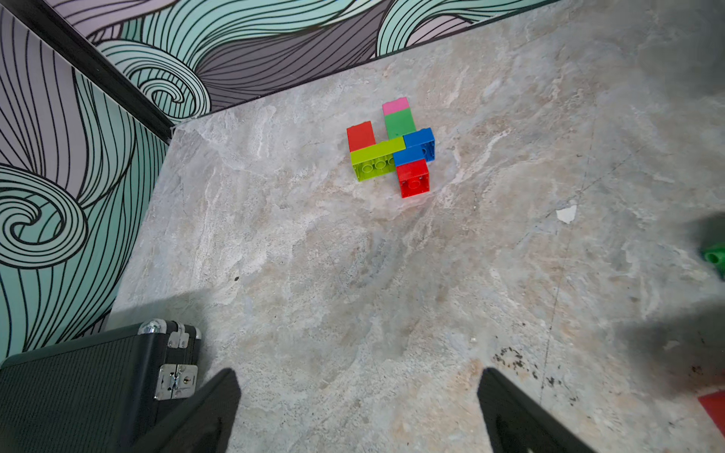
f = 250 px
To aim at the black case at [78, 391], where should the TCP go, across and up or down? left: 0.253 m and down: 0.136 m
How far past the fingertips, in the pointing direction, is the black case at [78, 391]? roughly 0.081 m
